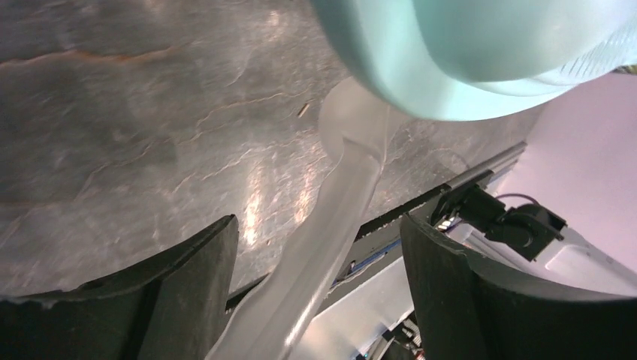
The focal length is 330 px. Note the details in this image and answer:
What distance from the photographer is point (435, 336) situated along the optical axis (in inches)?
4.10

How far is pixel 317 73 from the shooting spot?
0.601 ft

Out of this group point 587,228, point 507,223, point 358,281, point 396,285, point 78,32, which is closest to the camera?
point 78,32

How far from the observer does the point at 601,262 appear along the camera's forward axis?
44.7 cm

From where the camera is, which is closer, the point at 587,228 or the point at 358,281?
the point at 358,281

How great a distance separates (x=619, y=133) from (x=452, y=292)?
0.789 metres

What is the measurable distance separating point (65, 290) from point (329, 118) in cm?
16.1

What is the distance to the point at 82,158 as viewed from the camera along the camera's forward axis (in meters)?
0.125

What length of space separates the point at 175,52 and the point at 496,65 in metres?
0.115

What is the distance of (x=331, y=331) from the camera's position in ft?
1.653

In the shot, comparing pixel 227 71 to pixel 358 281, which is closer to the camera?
pixel 227 71

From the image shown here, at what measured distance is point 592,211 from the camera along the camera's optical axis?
706 millimetres

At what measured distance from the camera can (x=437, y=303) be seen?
10.2 centimetres

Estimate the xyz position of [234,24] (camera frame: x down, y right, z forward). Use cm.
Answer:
(-6.6, -3.7, 13.6)

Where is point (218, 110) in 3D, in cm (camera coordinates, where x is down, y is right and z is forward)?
(-3.3, -5.0, 15.4)

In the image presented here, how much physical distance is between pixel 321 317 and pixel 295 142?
11.99 inches

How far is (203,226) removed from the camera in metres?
0.192
